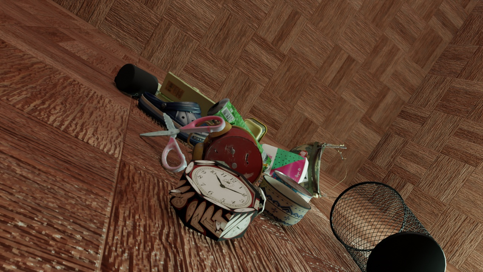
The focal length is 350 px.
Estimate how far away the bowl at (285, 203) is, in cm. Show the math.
Endpoints: (259, 185), (304, 215)
Real size ≈ 11.0 cm
Apparent size = sqrt((304 - 259)^2 + (215 - 185)^2) = 54 px
Depth = focal length * real size / apparent size = 350 * 11.0 / 54 = 71.3 cm
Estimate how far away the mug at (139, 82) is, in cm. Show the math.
Endpoints: (117, 73), (156, 93)
Real size ≈ 12.3 cm
Apparent size = sqrt((156 - 117)^2 + (93 - 73)^2) = 44 px
Depth = focal length * real size / apparent size = 350 * 12.3 / 44 = 97.8 cm
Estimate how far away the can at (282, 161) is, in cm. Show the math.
Endpoints: (262, 147), (308, 162)
Real size ≈ 15.1 cm
Apparent size = sqrt((308 - 262)^2 + (162 - 147)^2) = 48 px
Depth = focal length * real size / apparent size = 350 * 15.1 / 48 = 110.1 cm
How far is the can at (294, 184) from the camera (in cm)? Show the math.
Endpoints: (273, 172), (311, 199)
Real size ≈ 13.2 cm
Apparent size = sqrt((311 - 273)^2 + (199 - 172)^2) = 47 px
Depth = focal length * real size / apparent size = 350 * 13.2 / 47 = 98.3 cm
